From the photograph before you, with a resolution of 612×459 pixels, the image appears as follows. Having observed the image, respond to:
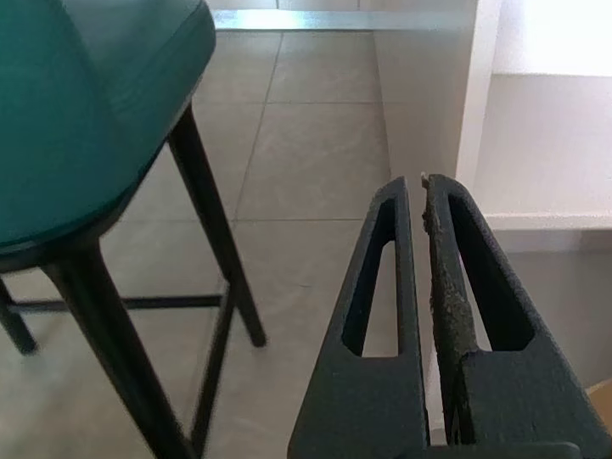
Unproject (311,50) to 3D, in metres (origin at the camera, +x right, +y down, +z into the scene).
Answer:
(0.030, -0.677, 2.039)

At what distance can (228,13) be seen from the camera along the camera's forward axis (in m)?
2.221

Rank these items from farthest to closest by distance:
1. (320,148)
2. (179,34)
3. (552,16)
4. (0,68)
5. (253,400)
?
(320,148) > (253,400) > (552,16) > (179,34) > (0,68)

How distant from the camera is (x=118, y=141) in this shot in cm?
38.5

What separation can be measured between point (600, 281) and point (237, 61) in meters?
1.513

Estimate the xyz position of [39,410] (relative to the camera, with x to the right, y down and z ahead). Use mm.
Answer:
(-413, 283, 921)

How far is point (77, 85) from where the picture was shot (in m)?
0.337

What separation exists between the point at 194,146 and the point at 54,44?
14.66 inches

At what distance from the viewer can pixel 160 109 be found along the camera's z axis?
449mm

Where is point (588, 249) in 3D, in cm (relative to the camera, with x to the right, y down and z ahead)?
(52.9, 3.7, 95.5)

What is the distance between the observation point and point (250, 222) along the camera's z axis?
1.260 metres

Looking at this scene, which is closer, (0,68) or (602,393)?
(0,68)

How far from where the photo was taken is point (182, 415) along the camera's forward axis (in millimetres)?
892

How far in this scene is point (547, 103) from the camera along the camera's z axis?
2.142 feet

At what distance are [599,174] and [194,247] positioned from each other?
87.0cm

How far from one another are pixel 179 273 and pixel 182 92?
687mm

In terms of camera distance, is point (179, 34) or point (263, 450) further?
point (263, 450)

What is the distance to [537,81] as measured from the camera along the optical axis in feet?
2.314

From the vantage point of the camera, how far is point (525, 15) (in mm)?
685

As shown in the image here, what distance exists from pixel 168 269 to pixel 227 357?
27.0cm

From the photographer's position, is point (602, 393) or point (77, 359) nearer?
point (602, 393)

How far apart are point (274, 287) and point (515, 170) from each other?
64.2 cm

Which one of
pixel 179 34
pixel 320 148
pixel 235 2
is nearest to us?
pixel 179 34
